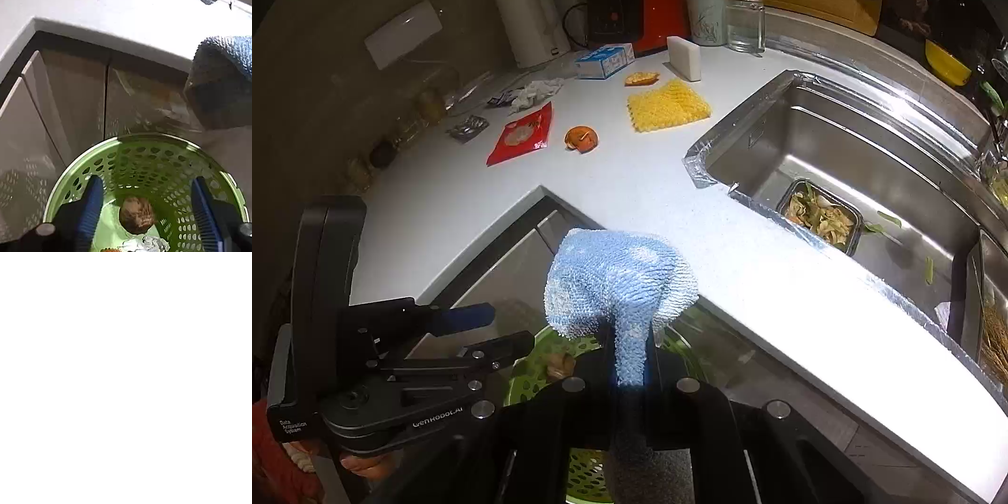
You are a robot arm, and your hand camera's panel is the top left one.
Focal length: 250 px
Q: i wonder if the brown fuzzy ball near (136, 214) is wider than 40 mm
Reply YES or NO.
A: YES
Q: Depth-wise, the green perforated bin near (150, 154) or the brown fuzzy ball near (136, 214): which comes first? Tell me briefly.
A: The green perforated bin, by the look of it.
